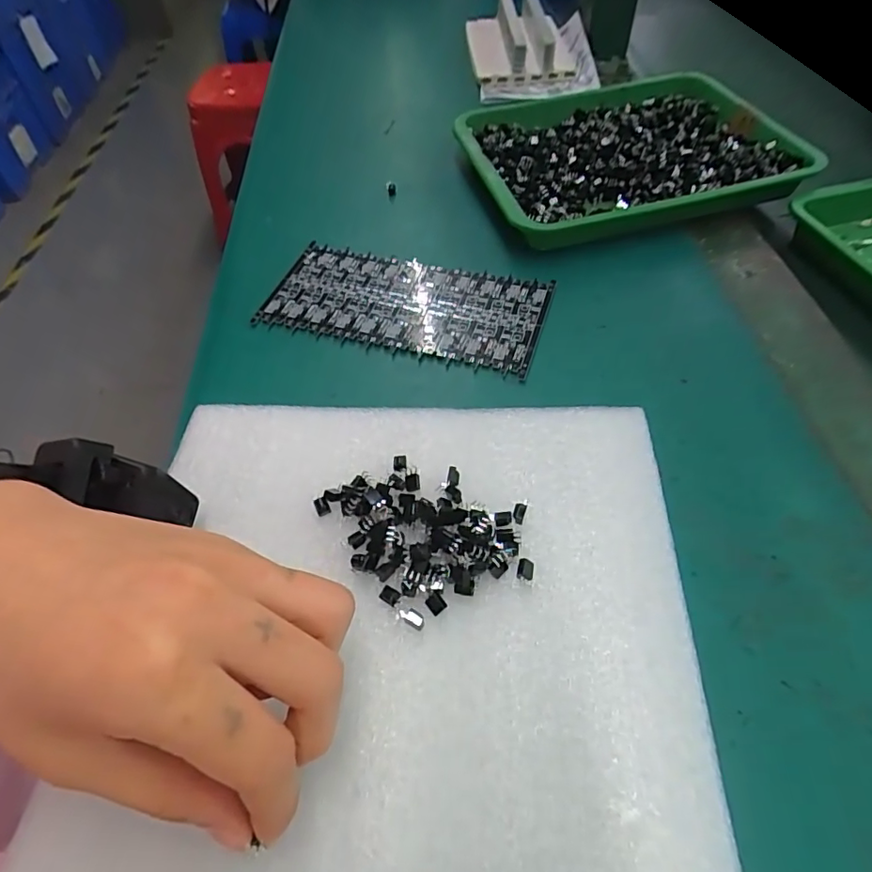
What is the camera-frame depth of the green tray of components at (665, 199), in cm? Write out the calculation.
Opposite edges: (493, 201), (809, 143)
True size parallel to the image plane: about 23.6 cm
Size in the image = sqrt((809 - 493)^2 + (201 - 143)^2) = 321 px
Focal length: about 530 px
Depth = focal length * true size / size in the image = 530 * 23.6 / 321 = 39.0 cm
